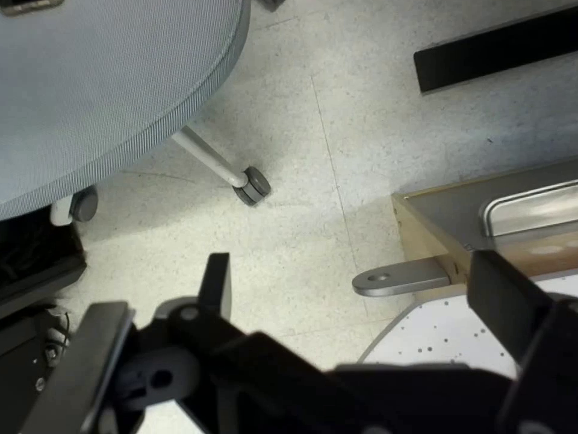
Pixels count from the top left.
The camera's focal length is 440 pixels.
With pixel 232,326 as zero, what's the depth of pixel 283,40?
28 in
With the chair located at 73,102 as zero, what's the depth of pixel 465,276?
-4 in
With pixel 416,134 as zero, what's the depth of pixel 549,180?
-16 in
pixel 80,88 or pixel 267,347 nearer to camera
Pixel 267,347
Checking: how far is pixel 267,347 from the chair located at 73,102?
16 in
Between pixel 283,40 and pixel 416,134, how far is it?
12 in
